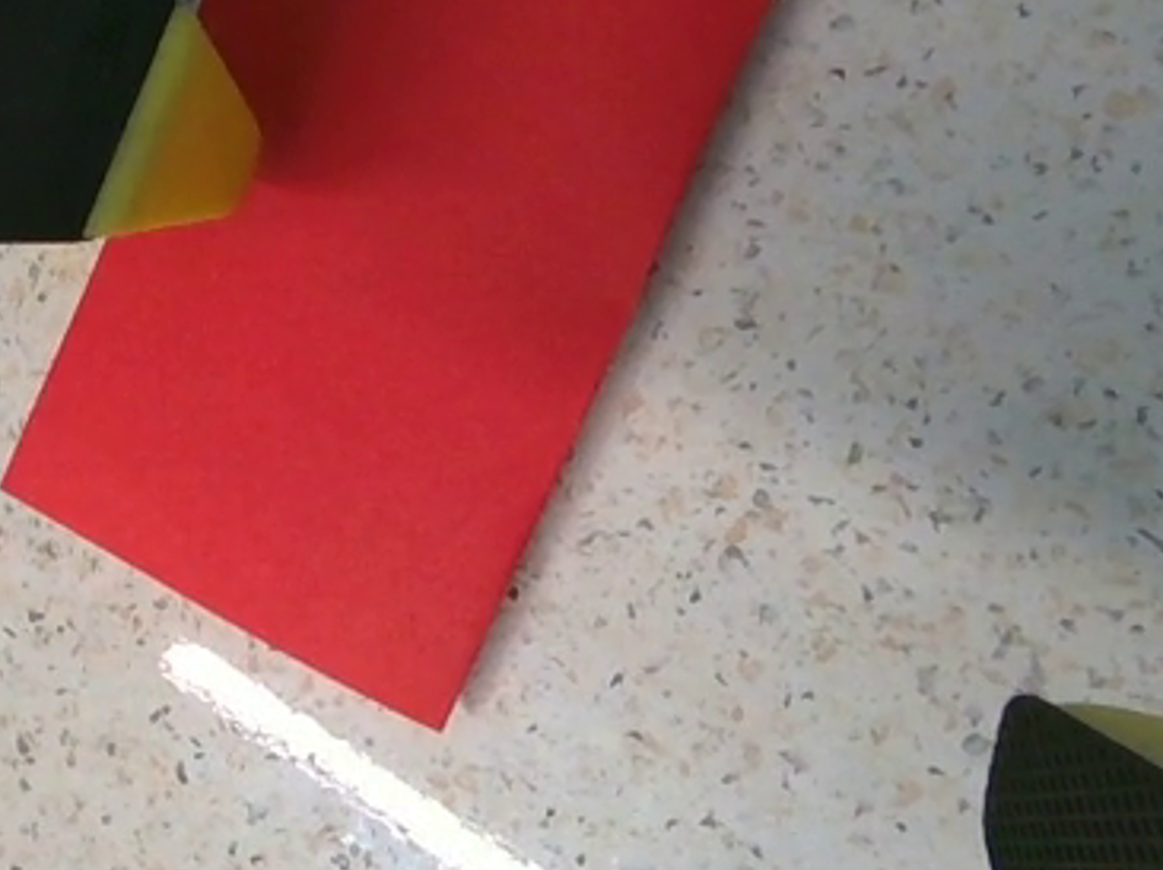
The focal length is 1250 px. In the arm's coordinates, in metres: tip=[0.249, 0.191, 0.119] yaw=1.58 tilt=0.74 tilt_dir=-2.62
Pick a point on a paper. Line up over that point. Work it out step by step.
Paper: at (490, 169)
Where the gripper would land: (742, 639)
Error right in the image ~ -0.040 m
Error up in the image ~ 0.080 m
Image right, in the arm's axes = (cos(yaw), sin(yaw)) = (cos(1.58), sin(1.58)) = (-0.009, 1.000)
Image up, in the arm's axes = (-sin(yaw), cos(yaw)) = (-1.000, -0.009)
Move = error right * image right + error up * image up = -0.040 * (-0.009, 1.000) + 0.080 * (-1.000, -0.009) = (-0.080, -0.041) m
Goal = tip + move = (0.249, 0.191) + (-0.080, -0.041) = (0.169, 0.150) m
Length of the move = sqrt((-0.080)**2 + (-0.041)**2) = 0.090 m
Lined up before moving (within 0.02 m)? 0.090 >= 0.02, so no
